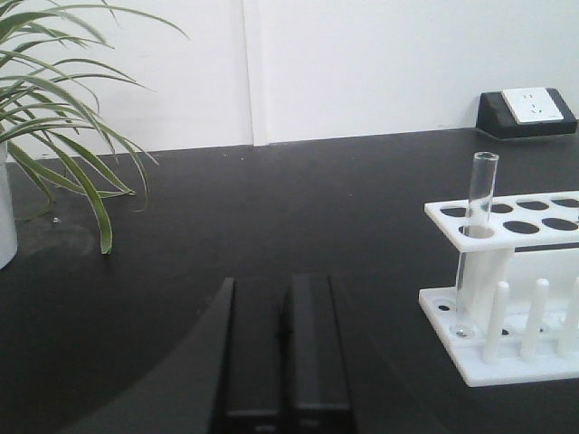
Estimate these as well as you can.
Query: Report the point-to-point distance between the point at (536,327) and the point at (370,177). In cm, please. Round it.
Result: About 39 cm.
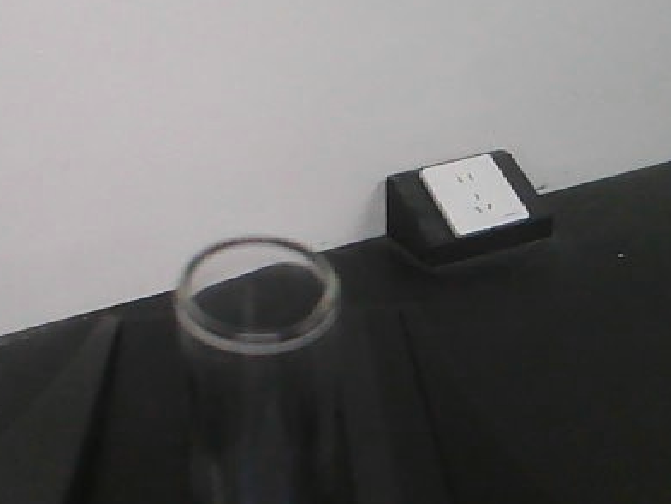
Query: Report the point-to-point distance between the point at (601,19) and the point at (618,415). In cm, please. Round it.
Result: About 48 cm.
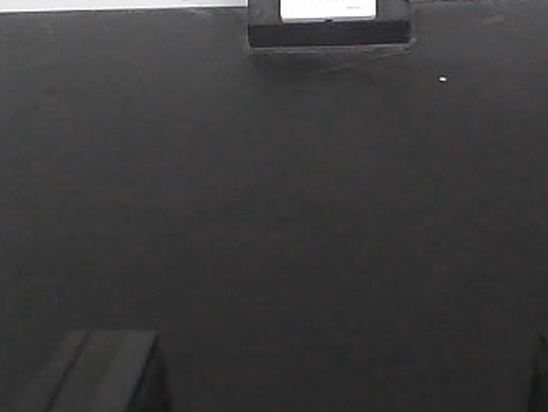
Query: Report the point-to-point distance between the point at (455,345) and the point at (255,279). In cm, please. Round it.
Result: About 13 cm.
